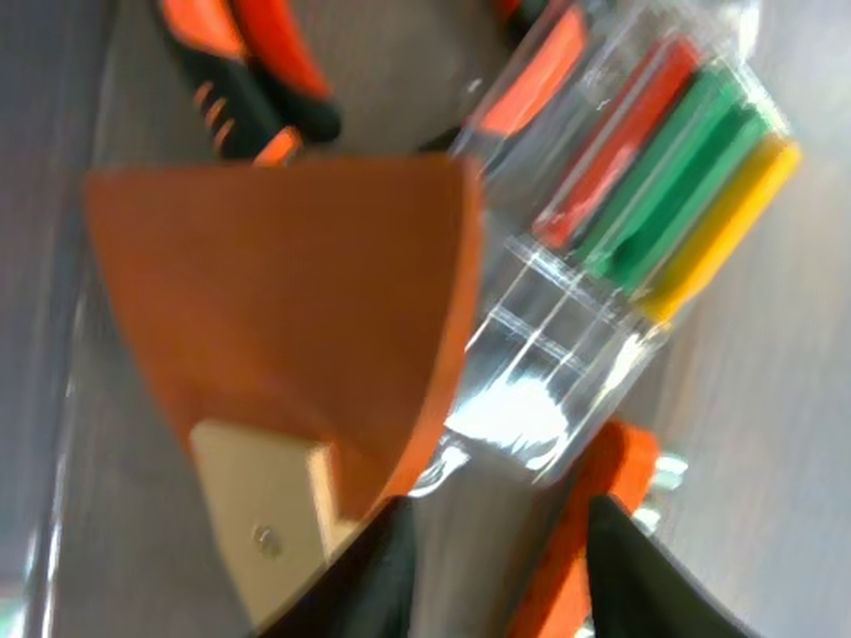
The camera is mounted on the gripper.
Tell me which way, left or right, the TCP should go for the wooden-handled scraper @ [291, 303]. left
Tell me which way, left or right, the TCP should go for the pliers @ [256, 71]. left
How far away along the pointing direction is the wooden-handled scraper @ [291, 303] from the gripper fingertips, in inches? 1.1 inches
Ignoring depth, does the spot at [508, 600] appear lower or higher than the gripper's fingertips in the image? lower
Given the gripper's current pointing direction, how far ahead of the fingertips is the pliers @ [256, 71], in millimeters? 64 millimeters
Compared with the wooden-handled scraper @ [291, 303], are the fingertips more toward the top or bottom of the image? bottom
